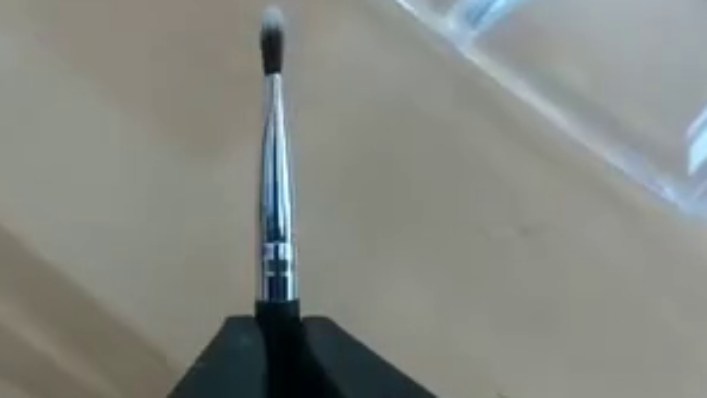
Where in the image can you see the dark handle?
[279, 361]

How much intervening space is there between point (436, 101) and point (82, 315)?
77 mm

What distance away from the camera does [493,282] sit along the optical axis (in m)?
0.148

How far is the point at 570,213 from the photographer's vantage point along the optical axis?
0.152m

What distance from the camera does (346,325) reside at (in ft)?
0.469

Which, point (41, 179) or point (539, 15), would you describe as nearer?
point (41, 179)

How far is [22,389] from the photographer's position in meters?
0.130

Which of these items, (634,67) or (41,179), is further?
(634,67)

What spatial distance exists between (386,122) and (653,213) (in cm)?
5.3

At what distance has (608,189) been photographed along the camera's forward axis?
0.506 ft

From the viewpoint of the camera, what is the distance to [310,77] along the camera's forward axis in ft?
0.478

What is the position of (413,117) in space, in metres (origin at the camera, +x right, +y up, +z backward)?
(0.010, 0.015, -0.149)

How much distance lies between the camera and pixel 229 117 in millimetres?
142

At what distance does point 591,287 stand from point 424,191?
0.116ft

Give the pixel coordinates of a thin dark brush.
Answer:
[274, 163]

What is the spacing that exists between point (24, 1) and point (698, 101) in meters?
0.128

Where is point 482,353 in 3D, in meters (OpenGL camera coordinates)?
(0.023, -0.028, -0.147)

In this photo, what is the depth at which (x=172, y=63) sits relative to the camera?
141mm
